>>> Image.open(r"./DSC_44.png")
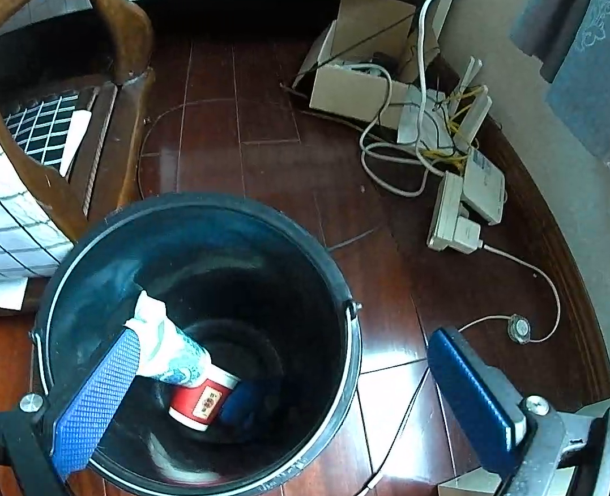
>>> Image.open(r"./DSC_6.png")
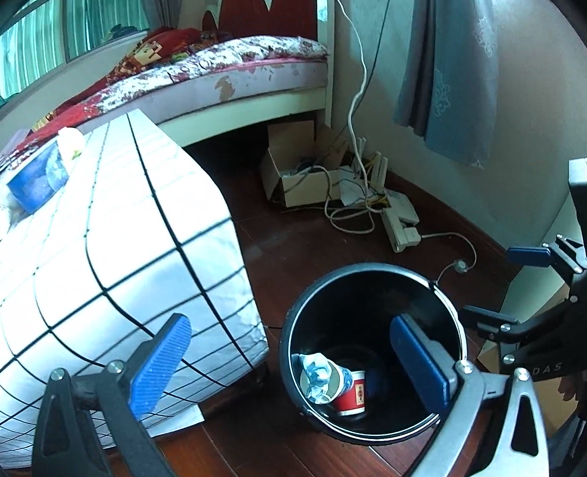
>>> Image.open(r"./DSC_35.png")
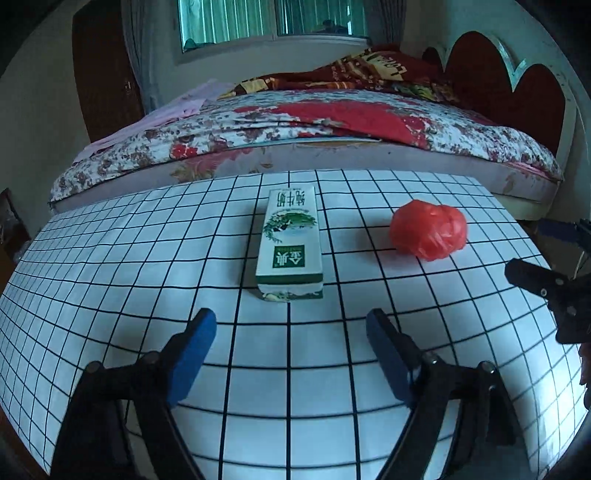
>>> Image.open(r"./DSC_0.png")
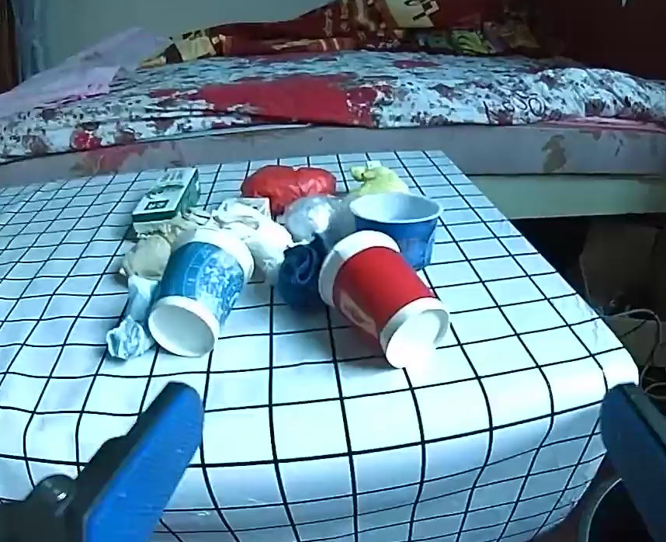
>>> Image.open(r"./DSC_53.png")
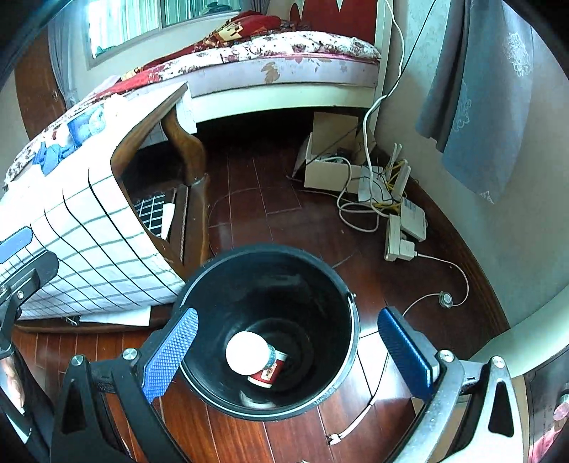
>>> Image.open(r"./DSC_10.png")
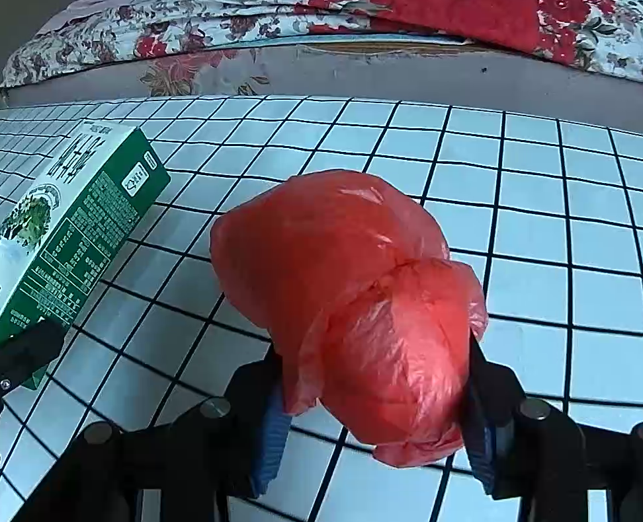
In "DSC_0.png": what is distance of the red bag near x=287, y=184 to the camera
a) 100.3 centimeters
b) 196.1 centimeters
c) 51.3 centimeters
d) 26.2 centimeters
c

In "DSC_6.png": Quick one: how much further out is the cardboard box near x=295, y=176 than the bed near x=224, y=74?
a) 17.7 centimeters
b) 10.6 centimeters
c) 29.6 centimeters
a

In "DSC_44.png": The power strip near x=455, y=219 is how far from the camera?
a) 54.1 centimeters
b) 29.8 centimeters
a

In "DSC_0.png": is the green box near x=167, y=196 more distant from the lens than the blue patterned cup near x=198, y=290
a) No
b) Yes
b

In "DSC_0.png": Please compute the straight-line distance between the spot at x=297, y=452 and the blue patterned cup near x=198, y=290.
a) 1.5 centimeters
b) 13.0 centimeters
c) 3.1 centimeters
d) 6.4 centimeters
b

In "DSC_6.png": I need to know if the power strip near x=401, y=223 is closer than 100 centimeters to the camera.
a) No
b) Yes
b

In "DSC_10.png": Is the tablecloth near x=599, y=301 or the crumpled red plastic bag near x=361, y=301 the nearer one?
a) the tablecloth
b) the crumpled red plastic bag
b

